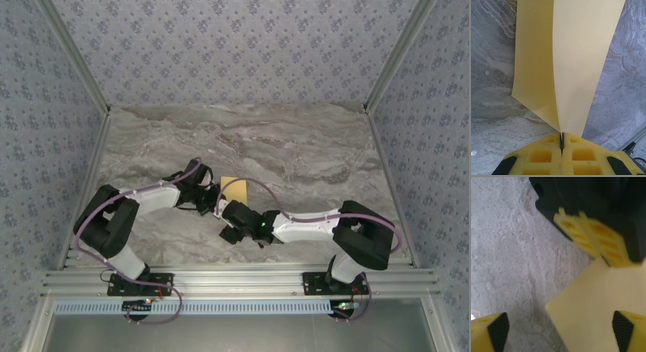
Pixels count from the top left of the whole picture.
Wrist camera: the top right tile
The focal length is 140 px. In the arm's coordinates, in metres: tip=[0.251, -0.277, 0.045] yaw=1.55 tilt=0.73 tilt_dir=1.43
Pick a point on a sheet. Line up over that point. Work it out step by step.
Sheet: pixel (576, 65)
Going straight down, the gripper lands at: (533, 115)
Gap right in the image ≈ 0.032 m
Gap up in the image ≈ 0.039 m
Image right, in the arm's axes = (cos(yaw), sin(yaw)) = (cos(1.55), sin(1.55)) = (0.021, 1.000)
Image up, in the arm's axes = (-sin(yaw), cos(yaw)) = (-1.000, 0.021)
Move = gap right · image right + gap up · image up = 0.032 · (0.021, 1.000) + 0.039 · (-1.000, 0.021) = (-0.038, 0.033) m
Goal = tip + move = (0.251, -0.277) + (-0.038, 0.033) = (0.213, -0.244) m
Length of the move = √((-0.038)² + 0.033²) = 0.050 m
Lined up already (within 0.02 m)? 0.050 ≥ 0.02, so no
